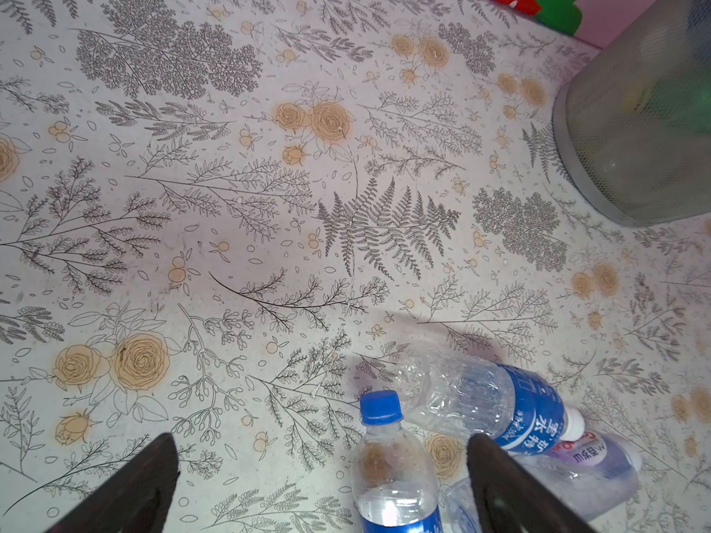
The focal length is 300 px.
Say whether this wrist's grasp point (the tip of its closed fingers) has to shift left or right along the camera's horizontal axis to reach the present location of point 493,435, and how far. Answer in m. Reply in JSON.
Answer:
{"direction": "right", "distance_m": 0.111}

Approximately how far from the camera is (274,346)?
0.783 feet

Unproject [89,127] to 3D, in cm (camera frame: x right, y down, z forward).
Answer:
(-21.9, -10.7, 22.8)

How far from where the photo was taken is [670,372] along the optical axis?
37.8 cm

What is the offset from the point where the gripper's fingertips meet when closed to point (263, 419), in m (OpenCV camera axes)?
(-0.063, 0.059, 0.131)

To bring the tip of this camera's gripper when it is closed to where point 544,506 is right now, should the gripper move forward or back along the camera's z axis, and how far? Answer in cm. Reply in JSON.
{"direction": "back", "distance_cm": 2.5}

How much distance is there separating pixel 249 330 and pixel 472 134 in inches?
12.48

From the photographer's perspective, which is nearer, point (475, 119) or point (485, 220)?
point (485, 220)

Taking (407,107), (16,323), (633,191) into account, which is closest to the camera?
(16,323)

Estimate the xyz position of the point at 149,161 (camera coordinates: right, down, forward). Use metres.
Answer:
(-0.174, -0.083, 0.238)

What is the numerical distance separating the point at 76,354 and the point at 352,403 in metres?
0.210

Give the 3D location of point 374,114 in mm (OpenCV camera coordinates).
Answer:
(18, -150, 324)

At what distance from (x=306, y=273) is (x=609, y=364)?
0.344 m

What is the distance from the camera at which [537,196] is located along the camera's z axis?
37.3 centimetres

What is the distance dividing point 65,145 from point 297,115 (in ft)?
0.638

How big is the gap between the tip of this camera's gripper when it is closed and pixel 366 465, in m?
0.140

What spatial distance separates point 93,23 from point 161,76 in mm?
70

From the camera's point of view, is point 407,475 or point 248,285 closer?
point 407,475

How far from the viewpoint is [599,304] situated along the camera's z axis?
367 millimetres

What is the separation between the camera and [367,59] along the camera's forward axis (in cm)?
33.8

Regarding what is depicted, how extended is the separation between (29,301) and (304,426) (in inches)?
8.60

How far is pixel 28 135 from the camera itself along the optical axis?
0.212 metres

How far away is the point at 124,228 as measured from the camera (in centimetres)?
22.1

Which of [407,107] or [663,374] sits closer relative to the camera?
[407,107]

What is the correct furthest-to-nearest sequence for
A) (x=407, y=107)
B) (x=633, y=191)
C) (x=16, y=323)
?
(x=633, y=191), (x=407, y=107), (x=16, y=323)

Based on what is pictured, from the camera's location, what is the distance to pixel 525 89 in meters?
0.411

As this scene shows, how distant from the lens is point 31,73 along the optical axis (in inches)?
8.75
